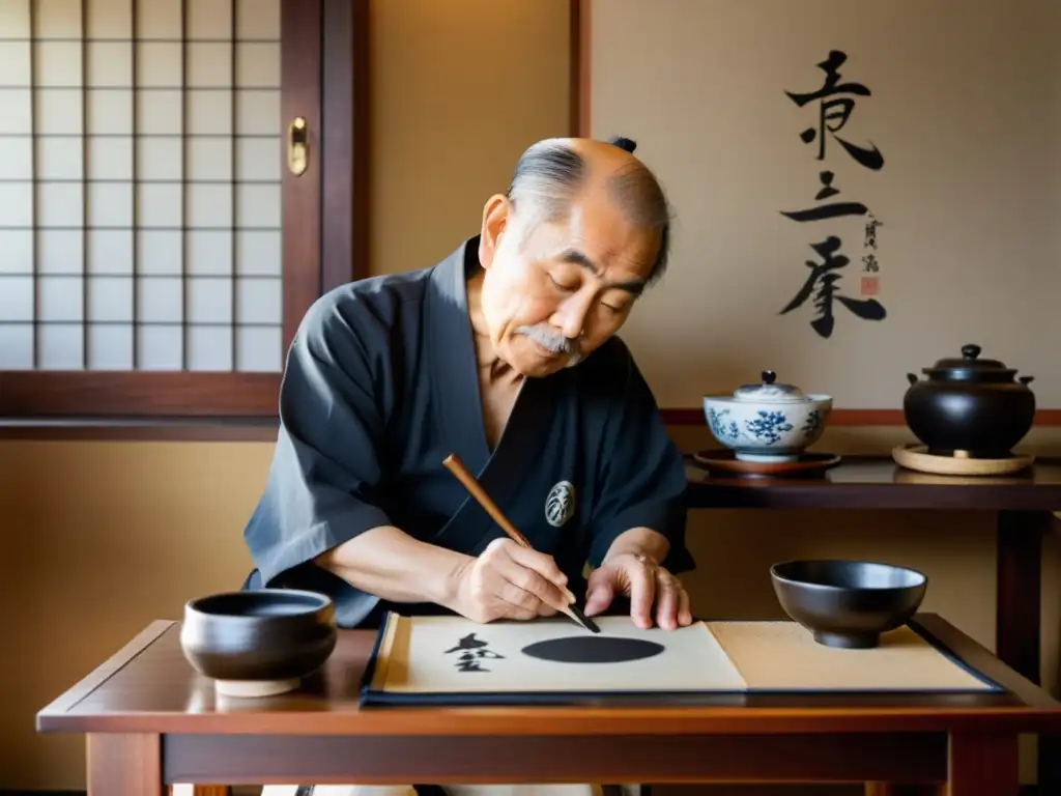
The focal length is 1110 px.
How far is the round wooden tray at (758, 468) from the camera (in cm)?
255.3
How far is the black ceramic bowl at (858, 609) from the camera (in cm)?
149.3
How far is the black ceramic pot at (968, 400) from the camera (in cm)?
253.1
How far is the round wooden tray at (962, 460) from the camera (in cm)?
254.9
